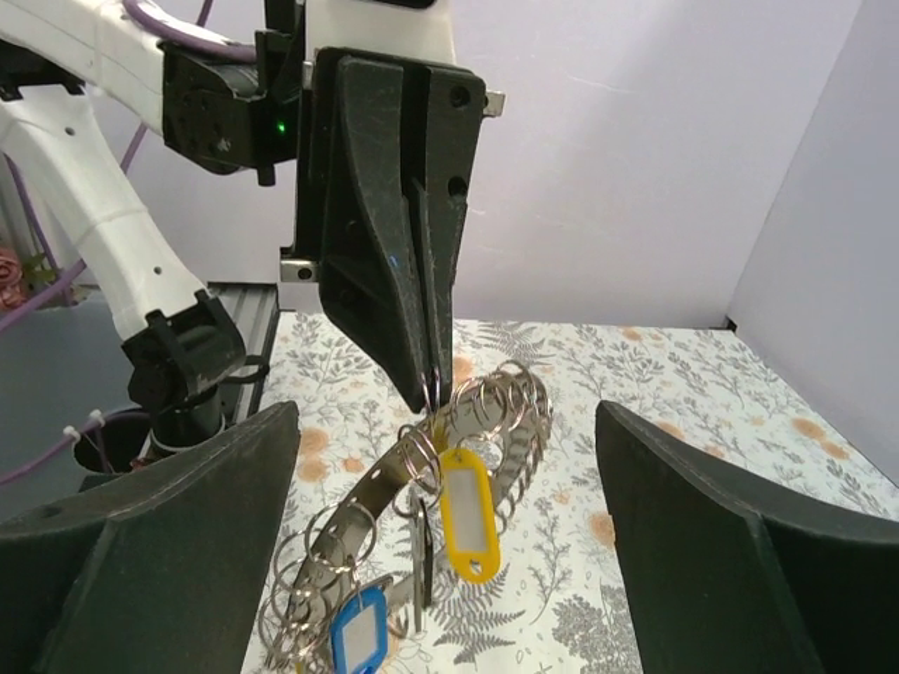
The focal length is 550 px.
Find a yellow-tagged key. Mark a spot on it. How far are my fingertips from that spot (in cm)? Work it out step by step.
Where the fingertips would meet: pixel (444, 414), depth ≈ 14.9 cm
Yellow-tagged key: pixel (467, 501), depth ≈ 17.3 cm
Ahead = object depth − fingertip depth = 17.3 − 14.9 = 2.4 cm
Right of the fingertips ≈ 0.7 cm
Down from the fingertips ≈ 3.1 cm
Total distance = √(ahead² + right² + down²) = √(2.4² + 0.7² + 3.1²) = 4.0 cm
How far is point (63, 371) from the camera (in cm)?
59.9
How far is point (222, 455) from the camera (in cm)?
10.2
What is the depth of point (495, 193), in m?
0.774
